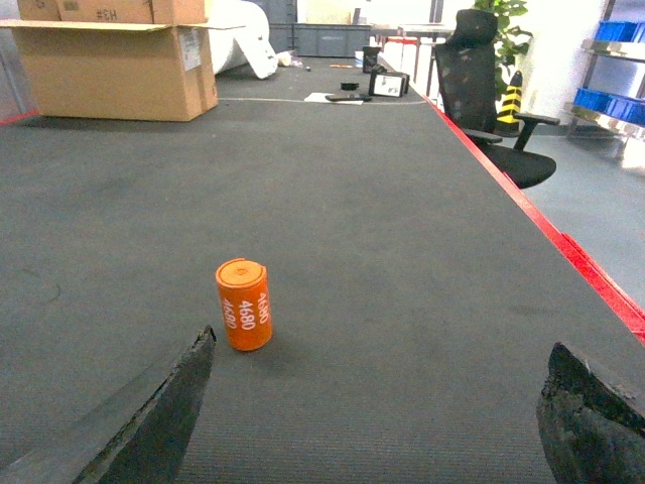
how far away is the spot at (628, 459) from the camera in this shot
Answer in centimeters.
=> Approx. 7.2 cm
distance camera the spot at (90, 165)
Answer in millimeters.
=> Approx. 856 mm
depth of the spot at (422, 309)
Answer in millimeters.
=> Approx. 466 mm
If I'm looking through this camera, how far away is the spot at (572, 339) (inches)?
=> Approx. 16.8 in
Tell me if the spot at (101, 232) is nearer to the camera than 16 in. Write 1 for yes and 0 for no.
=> 0
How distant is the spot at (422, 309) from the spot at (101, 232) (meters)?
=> Approx. 0.478 m
